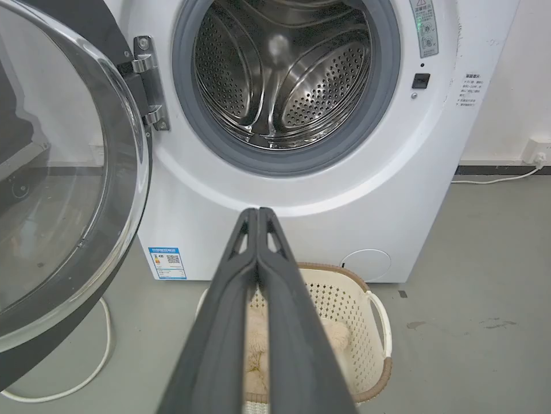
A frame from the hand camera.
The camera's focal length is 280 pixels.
Report the depth value at the spot at x=107, y=334. Report lengths in mm. Leave out the unit.
603

Report the depth value at the spot at x=496, y=376. Report lengths in mm. Leave out the unit.
544

Report the depth value at the spot at x=439, y=183. Report lengths in mm. Leave out the unit.
508

Report the depth value at the spot at x=515, y=339. Report lengths in mm. Leave out the unit.
603

Report the depth value at the spot at x=523, y=116. Report lengths in mm. Leave out the unit.
982

